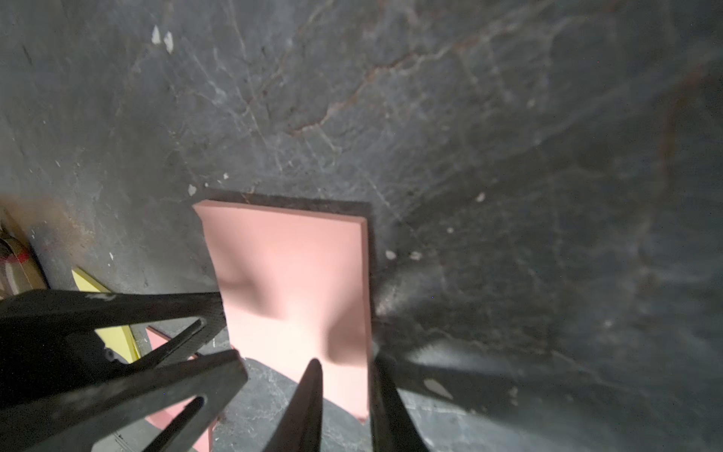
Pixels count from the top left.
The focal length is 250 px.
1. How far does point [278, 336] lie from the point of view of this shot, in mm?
112 mm
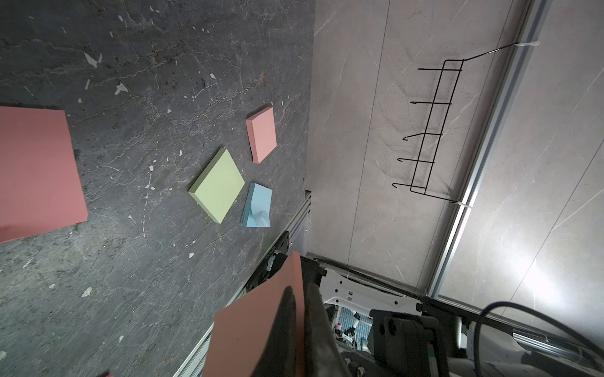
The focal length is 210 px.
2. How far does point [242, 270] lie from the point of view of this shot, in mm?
425 mm
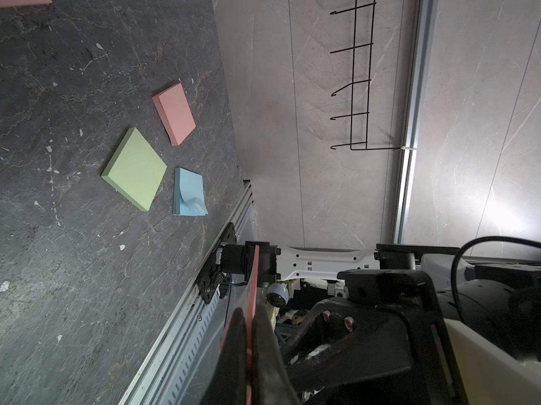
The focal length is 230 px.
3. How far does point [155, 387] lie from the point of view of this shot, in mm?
330 mm
